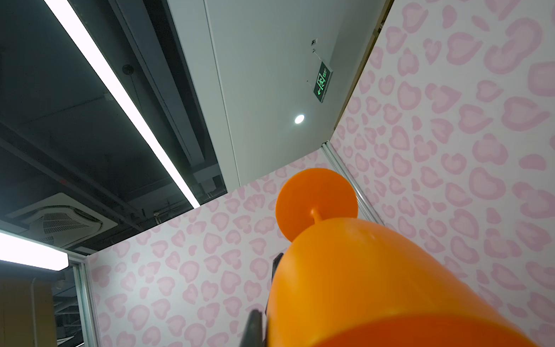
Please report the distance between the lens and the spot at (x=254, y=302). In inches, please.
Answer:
Roughly 31.3 inches.
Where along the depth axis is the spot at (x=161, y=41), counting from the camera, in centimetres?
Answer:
Roughly 203.3 centimetres.
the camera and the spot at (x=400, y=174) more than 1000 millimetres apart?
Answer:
No.
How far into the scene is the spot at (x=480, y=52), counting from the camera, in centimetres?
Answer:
Roughly 49.0 centimetres.
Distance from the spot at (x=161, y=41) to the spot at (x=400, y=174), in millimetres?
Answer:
Roughly 2146 millimetres.
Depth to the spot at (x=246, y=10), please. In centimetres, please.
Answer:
Roughly 164.7 centimetres.
